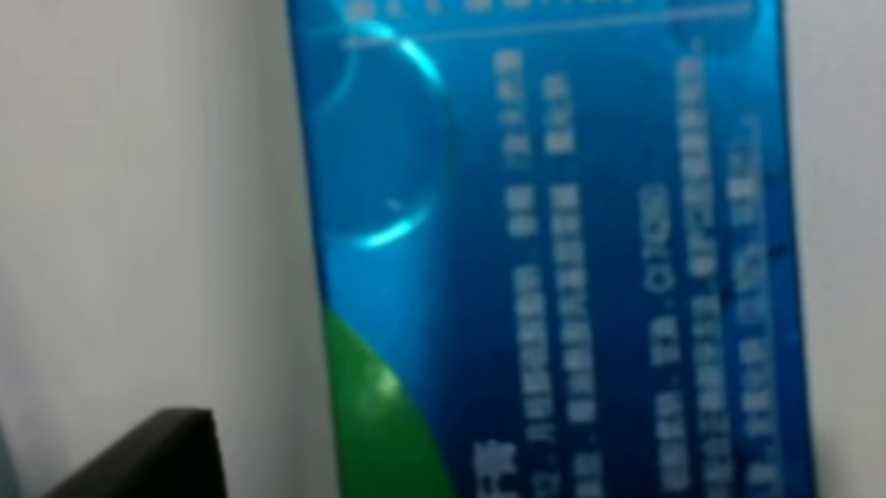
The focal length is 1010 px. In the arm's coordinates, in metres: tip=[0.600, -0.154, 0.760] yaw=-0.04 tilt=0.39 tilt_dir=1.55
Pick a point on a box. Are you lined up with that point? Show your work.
Box: at (539, 213)
Going straight down, the gripper lands at: (560, 450)
Error right in the image ≈ -0.002 m
Error up in the image ≈ 0.030 m
Image right, in the arm's axes = (cos(yaw), sin(yaw)) = (cos(-0.04), sin(-0.04)) = (0.999, -0.040)
Image up, in the arm's axes = (-sin(yaw), cos(yaw)) = (0.040, 0.999)
Move = error right * image right + error up * image up = -0.002 * (0.999, -0.040) + 0.030 * (0.040, 0.999) = (-0.001, 0.030) m
Target = tip + move = (0.600, -0.154) + (-0.001, 0.030) = (0.599, -0.124) m
Length of the move = sqrt((-0.001)^2 + 0.030^2) = 0.030 m
Lined up (within 0.02 m)? 0.030 >= 0.02, so no
